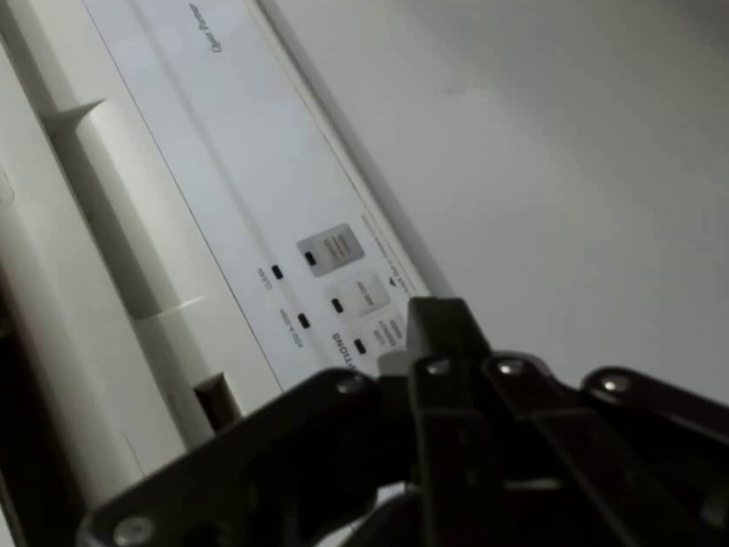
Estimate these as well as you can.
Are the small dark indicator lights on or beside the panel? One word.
On
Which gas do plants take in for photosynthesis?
carbon dioxide
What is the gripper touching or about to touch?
a button on the control panel
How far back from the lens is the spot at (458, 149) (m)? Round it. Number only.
0.33
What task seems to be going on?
The robot seems to be pressing a button on a dishwasher's control panel.
